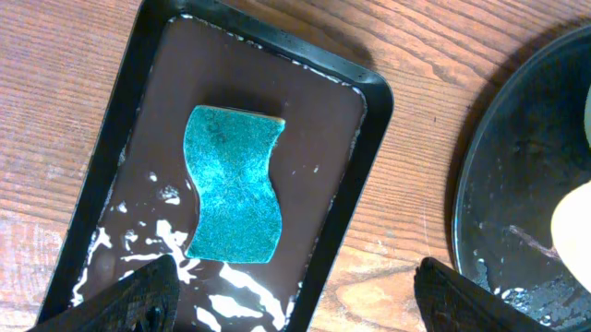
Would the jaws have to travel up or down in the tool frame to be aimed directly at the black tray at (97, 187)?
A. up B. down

B

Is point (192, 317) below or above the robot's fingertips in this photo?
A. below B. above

A

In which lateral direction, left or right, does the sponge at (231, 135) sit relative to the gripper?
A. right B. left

B

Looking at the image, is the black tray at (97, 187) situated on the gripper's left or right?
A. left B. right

A

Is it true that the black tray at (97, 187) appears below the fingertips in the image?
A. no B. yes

A

